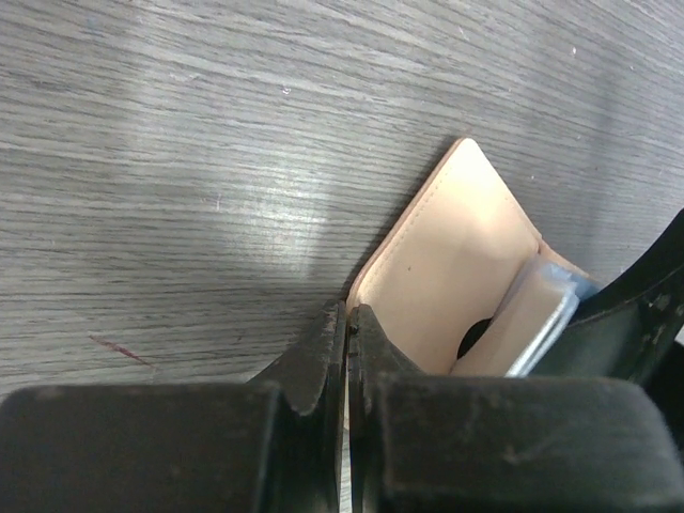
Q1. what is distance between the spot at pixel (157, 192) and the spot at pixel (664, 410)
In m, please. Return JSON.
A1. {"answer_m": 0.187}

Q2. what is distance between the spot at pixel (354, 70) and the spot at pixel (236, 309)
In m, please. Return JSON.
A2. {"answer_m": 0.078}

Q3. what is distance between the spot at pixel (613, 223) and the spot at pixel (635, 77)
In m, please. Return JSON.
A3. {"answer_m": 0.068}

